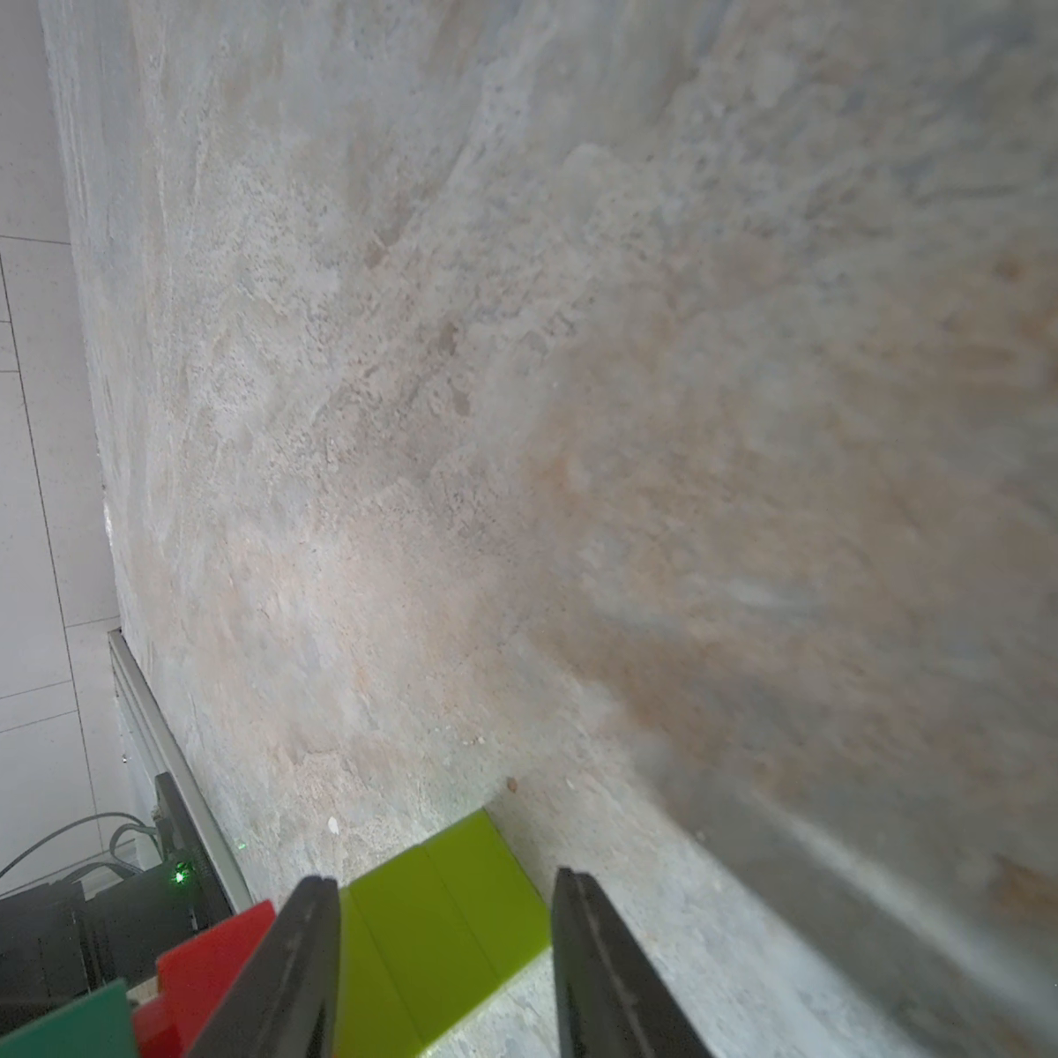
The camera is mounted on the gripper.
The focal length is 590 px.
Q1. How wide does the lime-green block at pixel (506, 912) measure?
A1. Roughly 1.8 centimeters.

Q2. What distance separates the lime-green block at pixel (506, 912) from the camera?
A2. Roughly 13.1 centimeters.

